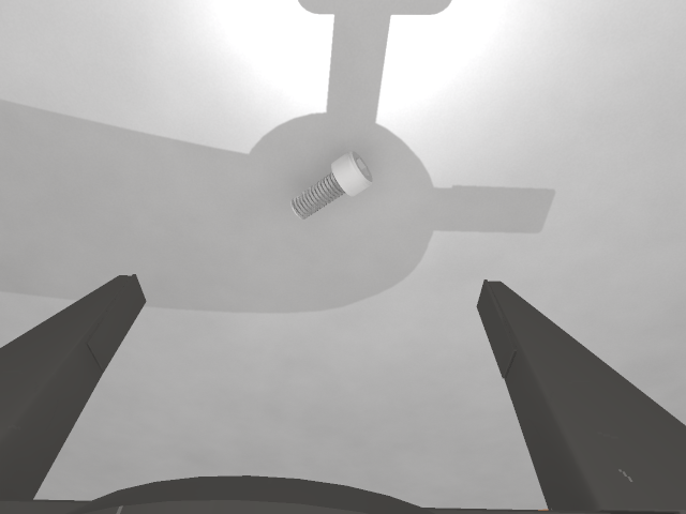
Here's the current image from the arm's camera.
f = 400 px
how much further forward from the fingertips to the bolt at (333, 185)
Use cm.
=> 5.7cm
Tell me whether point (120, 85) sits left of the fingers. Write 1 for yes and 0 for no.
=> 1
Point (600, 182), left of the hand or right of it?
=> right
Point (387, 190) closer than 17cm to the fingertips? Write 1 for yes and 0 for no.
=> 1
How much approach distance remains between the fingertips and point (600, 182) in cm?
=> 6.6cm
